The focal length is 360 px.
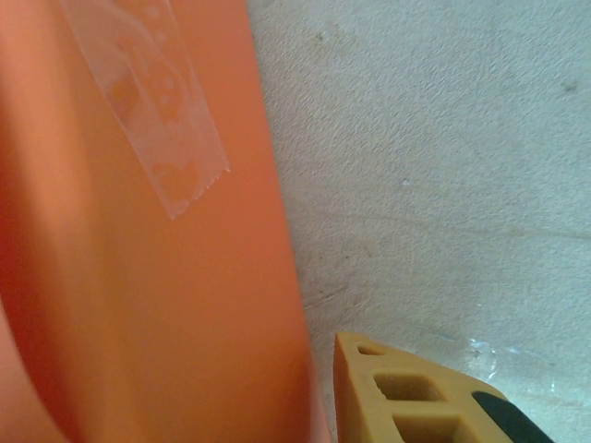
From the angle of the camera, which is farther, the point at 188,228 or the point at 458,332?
the point at 458,332

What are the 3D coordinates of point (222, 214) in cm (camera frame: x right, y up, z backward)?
(-1.5, 0.1, -7.7)

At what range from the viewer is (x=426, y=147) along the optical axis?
0.305 ft

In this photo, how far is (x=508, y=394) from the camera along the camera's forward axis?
9.8 centimetres

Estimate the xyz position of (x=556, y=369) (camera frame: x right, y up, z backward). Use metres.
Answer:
(0.069, -0.039, -0.094)

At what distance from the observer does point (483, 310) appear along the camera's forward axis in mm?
96

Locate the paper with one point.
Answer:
(139,278)

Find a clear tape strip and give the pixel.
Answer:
(152, 102)

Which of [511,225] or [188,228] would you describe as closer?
[188,228]

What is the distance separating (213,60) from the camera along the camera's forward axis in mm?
82

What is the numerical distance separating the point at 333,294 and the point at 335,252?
0.013m

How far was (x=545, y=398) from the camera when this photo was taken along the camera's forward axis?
96 mm

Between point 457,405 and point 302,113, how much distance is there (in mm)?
75

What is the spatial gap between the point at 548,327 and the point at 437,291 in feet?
0.094

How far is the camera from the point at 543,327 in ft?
0.305

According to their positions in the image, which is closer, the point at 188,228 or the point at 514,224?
the point at 188,228

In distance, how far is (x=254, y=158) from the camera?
0.086 meters

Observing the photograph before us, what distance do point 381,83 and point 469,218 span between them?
4.1 cm

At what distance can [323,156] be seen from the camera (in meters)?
0.099
